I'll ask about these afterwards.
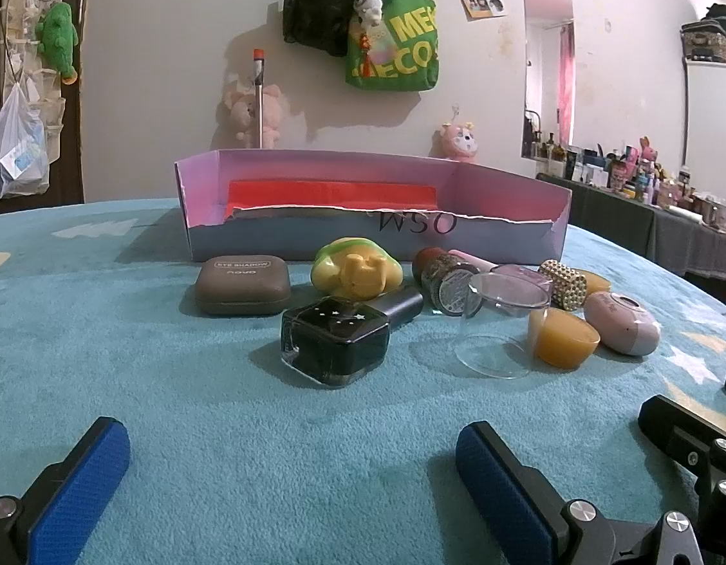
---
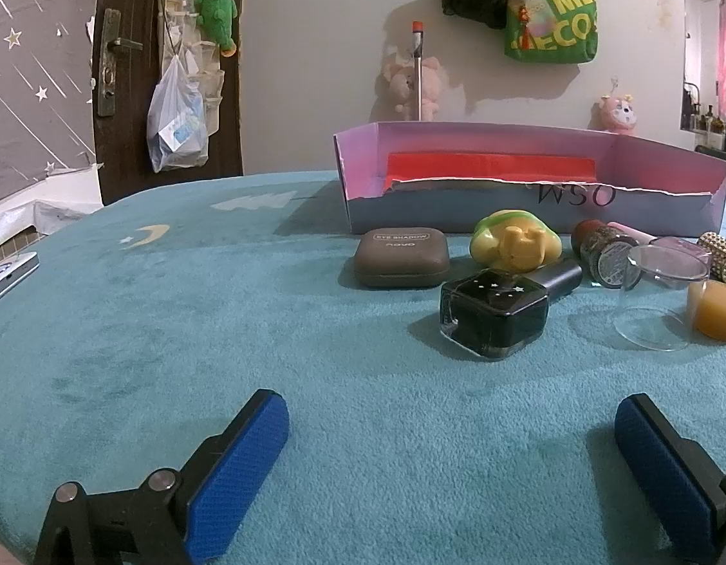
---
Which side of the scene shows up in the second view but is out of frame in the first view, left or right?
left
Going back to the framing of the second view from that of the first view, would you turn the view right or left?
left
